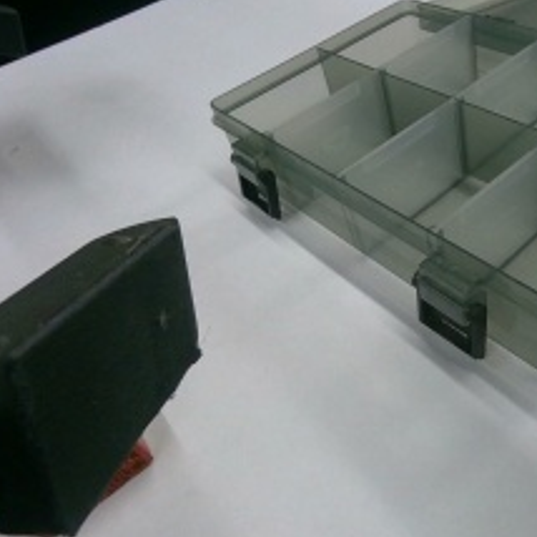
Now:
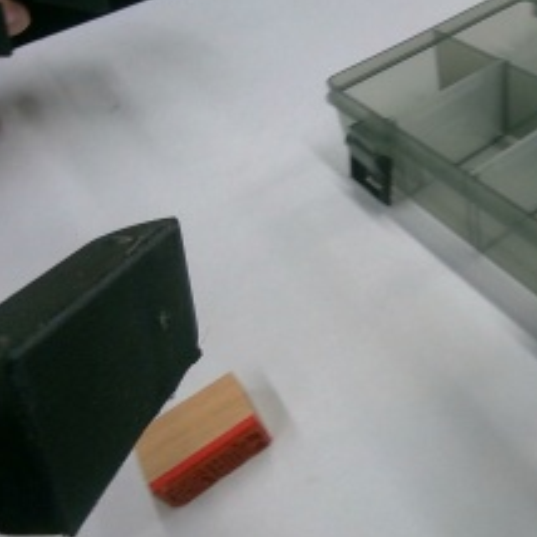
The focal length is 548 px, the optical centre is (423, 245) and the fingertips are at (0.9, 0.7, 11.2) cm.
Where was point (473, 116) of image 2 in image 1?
[357, 126]
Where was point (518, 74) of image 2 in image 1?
[394, 81]
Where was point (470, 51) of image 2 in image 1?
[354, 65]
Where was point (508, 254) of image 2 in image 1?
[391, 254]
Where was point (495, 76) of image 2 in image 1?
[374, 86]
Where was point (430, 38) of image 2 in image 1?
[314, 57]
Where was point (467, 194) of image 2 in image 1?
[338, 196]
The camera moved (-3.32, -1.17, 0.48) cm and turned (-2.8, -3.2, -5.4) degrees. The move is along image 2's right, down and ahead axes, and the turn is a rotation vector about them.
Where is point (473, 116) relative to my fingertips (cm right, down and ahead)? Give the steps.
In image 1: (357, 126)
Lens distortion: small
Corrected for the turn = (357, 126) rotated by (2.8, 3.2, 5.4) degrees = (400, 94)
Shift in x = 400 - 473 = -73 px
Pixels from centre = 400 - 423 = -23 px
Depth = (focal length * move right - pixels from centre * move ahead) / shift = (548 * (-3.32) - (-23) * 0.48) / (-73) = (-1819.36 - (-11.04)) / (-73) = -1808.32 / (-73) = 24.8 cm
Right of the camera = (x - centre x) * depth / focal length = (473 - 423) * 24.8 / 548 = 2.3 cm
Down from the camera = (y - centre y) * depth / focal length = (116 - 245) * 24.8 / 548 = -5.8 cm
Offset = (right, down, depth) - fingertips = (2.3, -5.8, 24.8) - (0.9, 0.7, 11.2) = (1.4, -6.5, 13.6) cm
Between the fingers? no
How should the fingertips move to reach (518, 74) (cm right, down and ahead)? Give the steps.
In image 1: (394, 81)
Lens distortion: small
Corrected for the turn = (394, 81) rotated by (2.8, 3.2, 5.4) degrees = (441, 51)
Shift in x = 441 - 518 = -77 px
Pixels from centre = 441 - 423 = 18 px
Depth = (focal length * move right - pixels from centre * move ahead) / shift = (548 * (-3.32) - 18 * 0.48) / (-77) = (-1819.36 - 8.64) / (-77) = -1828 / (-77) = 23.7 cm
Right of the camera = (x - centre x) * depth / focal length = (518 - 423) * 23.7 / 548 = 4.1 cm
Down from the camera = (y - centre y) * depth / focal length = (74 - 245) * 23.7 / 548 = -7.4 cm
Offset = (right, down, depth) - fingertips = (4.1, -7.4, 23.7) - (0.9, 0.7, 11.2) = (3.2, -8.1, 12.5) cm
Between the fingers? no
